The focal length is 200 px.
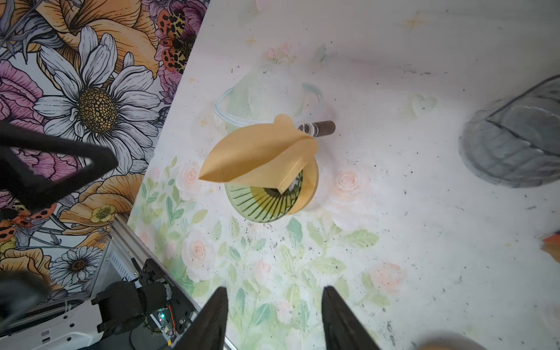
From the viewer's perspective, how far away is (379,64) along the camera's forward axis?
1.122ft

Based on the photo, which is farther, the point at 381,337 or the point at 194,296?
the point at 194,296

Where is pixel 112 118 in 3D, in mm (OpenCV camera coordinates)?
(-438, -170, 530)

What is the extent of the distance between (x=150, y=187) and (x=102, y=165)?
0.494 metres

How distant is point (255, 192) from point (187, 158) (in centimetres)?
35.5

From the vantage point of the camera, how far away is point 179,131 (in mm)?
547

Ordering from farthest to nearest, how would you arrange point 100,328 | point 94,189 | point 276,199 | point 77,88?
point 94,189, point 77,88, point 100,328, point 276,199

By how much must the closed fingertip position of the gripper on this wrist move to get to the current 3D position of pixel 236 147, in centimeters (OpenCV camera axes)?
(-3.4, -8.3, 8.9)

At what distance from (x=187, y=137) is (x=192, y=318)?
420 millimetres

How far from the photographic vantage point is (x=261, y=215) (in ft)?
0.714

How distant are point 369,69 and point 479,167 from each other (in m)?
0.217

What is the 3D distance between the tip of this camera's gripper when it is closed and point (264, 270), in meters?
0.319

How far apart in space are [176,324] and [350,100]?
597 millimetres

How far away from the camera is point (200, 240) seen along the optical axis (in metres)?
0.474

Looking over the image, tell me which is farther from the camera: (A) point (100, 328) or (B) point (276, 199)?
(A) point (100, 328)

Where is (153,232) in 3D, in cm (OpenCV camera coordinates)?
(-33.8, 12.2, 54.9)

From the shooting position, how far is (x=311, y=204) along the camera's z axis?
0.368 m

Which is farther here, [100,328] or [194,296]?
[194,296]

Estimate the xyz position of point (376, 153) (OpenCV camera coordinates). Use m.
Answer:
(0.171, -0.049, 0.329)

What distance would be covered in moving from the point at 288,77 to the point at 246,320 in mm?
481

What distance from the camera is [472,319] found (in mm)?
259

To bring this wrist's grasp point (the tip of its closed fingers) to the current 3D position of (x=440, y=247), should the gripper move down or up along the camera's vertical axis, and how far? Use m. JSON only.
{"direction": "down", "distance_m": 0.033}

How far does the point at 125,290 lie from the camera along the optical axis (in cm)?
39.5

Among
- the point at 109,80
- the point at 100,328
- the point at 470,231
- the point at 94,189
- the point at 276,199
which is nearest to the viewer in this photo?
the point at 276,199

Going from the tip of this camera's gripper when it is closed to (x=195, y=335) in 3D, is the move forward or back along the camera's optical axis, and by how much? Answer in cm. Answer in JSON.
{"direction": "back", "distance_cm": 3.0}

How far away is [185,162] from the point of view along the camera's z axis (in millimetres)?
523

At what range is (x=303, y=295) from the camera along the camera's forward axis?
356mm
